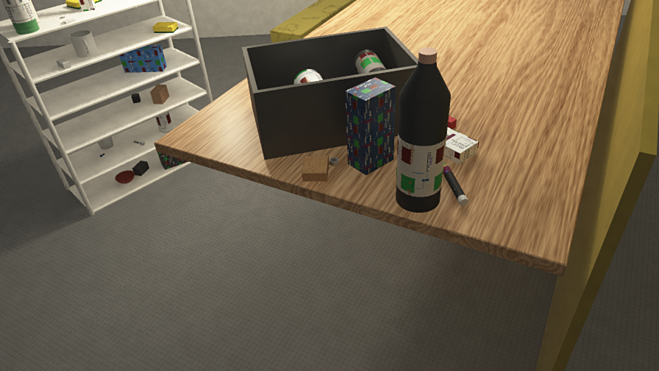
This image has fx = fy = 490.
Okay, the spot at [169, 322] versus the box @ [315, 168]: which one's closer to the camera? box @ [315, 168]
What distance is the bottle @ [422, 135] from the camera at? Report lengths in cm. 85
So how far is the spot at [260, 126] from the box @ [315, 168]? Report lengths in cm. 16
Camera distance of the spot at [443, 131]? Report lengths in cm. 86
